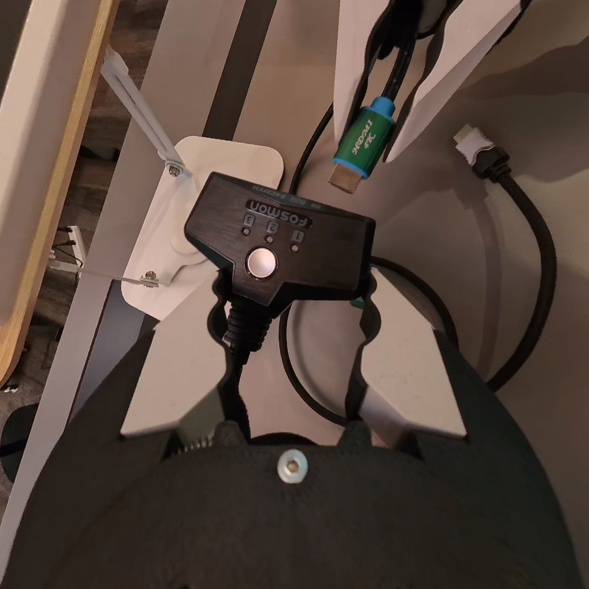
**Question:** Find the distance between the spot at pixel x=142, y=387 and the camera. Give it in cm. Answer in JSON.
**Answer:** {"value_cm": 6.9}

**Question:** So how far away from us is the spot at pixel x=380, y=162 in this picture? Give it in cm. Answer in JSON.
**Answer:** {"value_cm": 23.7}

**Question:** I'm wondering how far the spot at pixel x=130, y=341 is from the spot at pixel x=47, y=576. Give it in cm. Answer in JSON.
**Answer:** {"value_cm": 31.6}

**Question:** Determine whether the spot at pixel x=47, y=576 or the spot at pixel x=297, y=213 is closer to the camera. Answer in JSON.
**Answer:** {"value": "spot at pixel x=47, y=576"}

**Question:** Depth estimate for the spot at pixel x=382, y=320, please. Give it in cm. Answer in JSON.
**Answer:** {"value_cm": 9.2}

